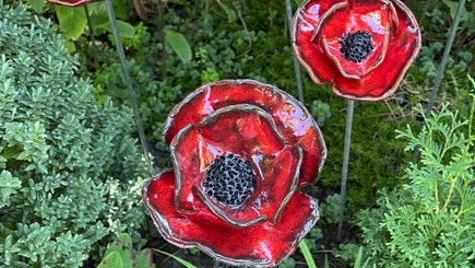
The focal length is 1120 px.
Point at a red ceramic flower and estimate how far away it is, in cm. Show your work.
Position in the image: (237, 174)
Endpoints: (217, 257), (259, 84)
Size in pixels = √((259 − 217)² + (257 − 84)²) = 178 px
Real size ≈ 11.8 cm
Distance = focal length × real size ÷ size in pixels = 1120 × 11.8 ÷ 178 = 74.2 cm
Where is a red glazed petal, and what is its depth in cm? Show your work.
Position in the image: (224, 234)
Endpoints: (150, 212), (300, 239)
Size in pixels = √((300 − 150)² + (239 − 212)²) = 152 px
Real size ≈ 10.0 cm
Distance = focal length × real size ÷ size in pixels = 1120 × 10.0 ÷ 152 = 73.7 cm
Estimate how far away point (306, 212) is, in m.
0.74
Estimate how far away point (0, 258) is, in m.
0.77
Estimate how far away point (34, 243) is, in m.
0.77
